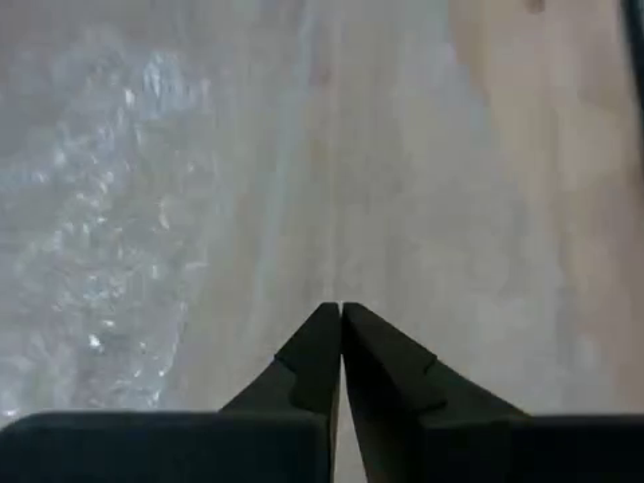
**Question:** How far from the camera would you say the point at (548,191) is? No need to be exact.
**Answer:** 238 millimeters.

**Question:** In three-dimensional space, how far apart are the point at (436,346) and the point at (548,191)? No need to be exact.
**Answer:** 111 millimeters.

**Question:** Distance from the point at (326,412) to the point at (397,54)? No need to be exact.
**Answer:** 214 millimeters.

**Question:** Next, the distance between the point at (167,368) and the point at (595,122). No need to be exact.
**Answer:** 269 millimeters.

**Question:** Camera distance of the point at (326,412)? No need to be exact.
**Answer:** 57 millimeters.

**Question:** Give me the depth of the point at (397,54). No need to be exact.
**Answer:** 230 millimeters.

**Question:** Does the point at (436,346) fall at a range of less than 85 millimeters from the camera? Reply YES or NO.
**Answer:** NO.

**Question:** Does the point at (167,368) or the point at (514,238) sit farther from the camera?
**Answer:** The point at (514,238).

